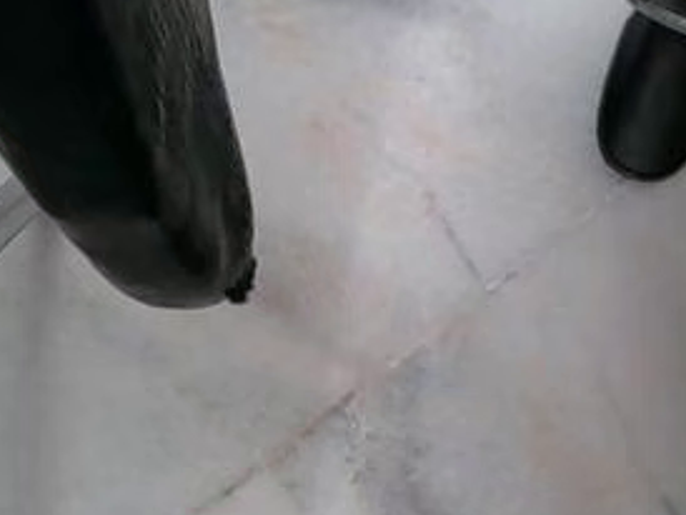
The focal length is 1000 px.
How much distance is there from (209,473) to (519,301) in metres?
0.238

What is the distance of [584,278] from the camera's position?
0.636 metres

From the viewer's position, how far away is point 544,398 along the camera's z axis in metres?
0.637

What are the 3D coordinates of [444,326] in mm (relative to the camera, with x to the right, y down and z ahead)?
(66, 44, 652)

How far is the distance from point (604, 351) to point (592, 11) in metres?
0.219

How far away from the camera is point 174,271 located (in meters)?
0.088

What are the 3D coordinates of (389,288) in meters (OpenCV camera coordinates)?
(0.030, 0.020, 0.661)

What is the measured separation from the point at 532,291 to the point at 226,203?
568 mm

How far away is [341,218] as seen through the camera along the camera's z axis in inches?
26.39

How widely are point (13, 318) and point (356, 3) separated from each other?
314 mm

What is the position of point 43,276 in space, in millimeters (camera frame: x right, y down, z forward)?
(-201, 14, 708)

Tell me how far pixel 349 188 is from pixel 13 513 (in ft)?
1.055

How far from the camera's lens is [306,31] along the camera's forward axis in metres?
0.683

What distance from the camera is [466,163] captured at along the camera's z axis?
65.6cm

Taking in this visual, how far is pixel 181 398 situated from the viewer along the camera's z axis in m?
0.684

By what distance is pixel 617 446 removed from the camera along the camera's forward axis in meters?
0.625

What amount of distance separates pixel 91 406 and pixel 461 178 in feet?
0.962

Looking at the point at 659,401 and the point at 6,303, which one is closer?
the point at 659,401

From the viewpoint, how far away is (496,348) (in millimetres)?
645
